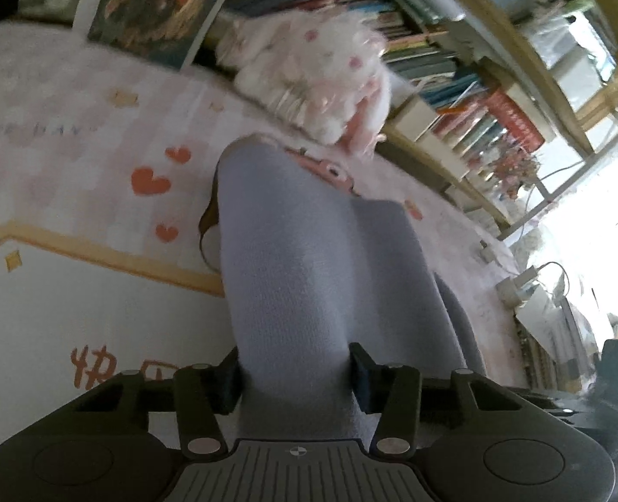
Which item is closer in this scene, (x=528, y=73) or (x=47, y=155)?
(x=47, y=155)

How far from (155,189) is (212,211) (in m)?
0.05

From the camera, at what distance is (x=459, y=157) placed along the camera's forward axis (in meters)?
0.55

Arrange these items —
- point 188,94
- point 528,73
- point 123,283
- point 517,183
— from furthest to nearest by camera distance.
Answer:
point 517,183 → point 528,73 → point 188,94 → point 123,283

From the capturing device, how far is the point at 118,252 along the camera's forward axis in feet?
0.58

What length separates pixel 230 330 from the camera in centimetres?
18.3

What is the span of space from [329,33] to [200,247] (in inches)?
11.26

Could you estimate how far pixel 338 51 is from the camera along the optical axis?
1.047ft

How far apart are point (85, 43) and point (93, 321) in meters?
0.39

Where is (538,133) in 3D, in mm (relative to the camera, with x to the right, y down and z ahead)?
(501, -268, 539)

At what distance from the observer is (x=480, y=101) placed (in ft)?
1.62

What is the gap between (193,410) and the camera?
69 millimetres

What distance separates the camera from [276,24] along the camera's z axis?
324 mm

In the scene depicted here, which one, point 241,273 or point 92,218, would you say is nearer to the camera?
point 241,273

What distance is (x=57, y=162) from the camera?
182 millimetres

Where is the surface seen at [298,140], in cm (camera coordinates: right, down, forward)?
(-1.2, -13.7, 38.1)

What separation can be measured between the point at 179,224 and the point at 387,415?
0.19 meters

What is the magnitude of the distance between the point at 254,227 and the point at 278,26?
12.63 inches

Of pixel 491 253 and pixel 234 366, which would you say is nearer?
pixel 234 366

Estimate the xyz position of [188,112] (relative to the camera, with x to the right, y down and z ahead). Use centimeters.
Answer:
(-12.5, -14.8, 29.9)

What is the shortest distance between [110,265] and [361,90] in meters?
0.33

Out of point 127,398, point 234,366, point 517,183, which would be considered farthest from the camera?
point 517,183

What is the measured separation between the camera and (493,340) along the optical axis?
1.241ft
